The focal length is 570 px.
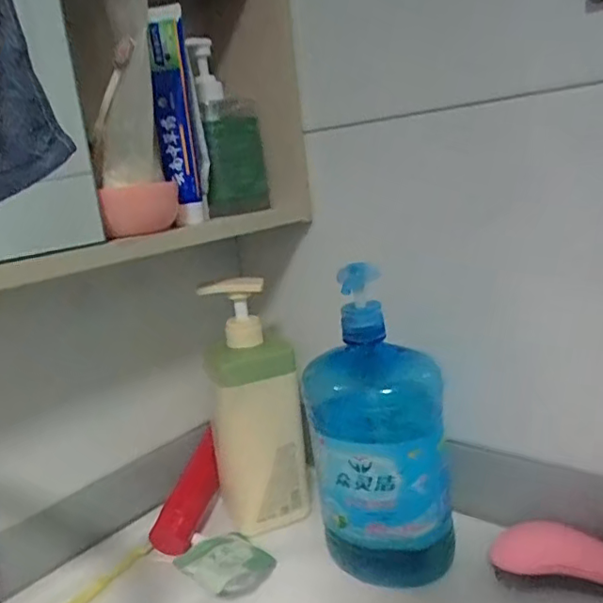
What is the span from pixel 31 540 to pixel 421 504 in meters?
0.334

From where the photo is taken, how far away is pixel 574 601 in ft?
1.443

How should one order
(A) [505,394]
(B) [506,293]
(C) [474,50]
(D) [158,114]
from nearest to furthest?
(C) [474,50] → (D) [158,114] → (B) [506,293] → (A) [505,394]

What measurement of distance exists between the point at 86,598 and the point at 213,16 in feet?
1.838

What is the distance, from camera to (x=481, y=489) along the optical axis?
0.515 meters

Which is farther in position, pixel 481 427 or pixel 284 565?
pixel 481 427

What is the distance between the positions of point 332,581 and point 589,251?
43.2 cm

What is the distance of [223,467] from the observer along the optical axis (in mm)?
553

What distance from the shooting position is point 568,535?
466 mm

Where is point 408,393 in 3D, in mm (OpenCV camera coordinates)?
(81, 70, 432)

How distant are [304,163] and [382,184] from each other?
0.085 m

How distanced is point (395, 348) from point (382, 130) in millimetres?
203

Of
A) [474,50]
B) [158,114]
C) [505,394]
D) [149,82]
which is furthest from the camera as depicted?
[505,394]

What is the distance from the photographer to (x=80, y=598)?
1.564 feet

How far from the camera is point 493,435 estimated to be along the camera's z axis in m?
0.860

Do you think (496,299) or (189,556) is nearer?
(189,556)

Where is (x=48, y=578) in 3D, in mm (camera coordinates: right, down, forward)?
(-220, 240, 493)

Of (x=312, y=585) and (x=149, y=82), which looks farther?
(x=312, y=585)

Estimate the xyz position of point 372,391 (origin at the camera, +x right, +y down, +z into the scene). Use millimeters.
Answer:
(54, 69, 434)

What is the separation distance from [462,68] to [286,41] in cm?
23.3

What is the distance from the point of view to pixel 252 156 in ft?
1.763

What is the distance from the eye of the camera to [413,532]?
45.0 centimetres

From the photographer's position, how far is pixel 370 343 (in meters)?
0.450
